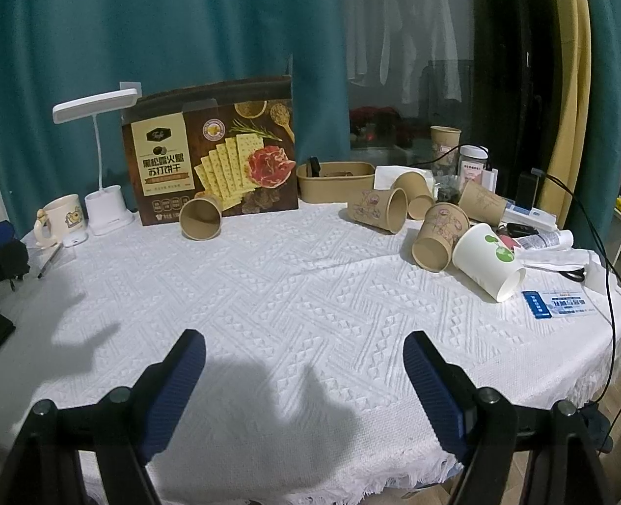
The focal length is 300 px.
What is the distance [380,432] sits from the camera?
0.672ft

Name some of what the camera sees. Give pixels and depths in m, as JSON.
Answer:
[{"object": "upright cup", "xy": [445, 144], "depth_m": 0.615}, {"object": "brown cup", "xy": [200, 216], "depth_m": 0.528}, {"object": "brown tray", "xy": [336, 181], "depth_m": 0.590}]

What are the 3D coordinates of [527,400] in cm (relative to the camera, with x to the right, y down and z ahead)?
(20.8, 14.1, 20.5)

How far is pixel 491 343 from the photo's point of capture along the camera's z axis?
268 mm

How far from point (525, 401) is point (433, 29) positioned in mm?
1473

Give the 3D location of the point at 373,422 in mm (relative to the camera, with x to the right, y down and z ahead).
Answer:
(52, 138, 213)

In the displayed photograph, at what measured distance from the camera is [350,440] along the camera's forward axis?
201mm

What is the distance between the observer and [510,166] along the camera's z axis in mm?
960

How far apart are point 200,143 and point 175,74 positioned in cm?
20.5

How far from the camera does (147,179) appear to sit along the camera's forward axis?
51.6 centimetres

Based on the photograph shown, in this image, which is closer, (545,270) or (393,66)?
(545,270)

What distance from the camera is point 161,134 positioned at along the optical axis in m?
0.478

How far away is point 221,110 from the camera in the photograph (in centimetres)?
47.8

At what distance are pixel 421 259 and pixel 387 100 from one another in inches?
37.16

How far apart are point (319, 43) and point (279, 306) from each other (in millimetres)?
509

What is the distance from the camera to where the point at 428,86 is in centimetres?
116.2

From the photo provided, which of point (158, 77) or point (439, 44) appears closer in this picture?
point (158, 77)
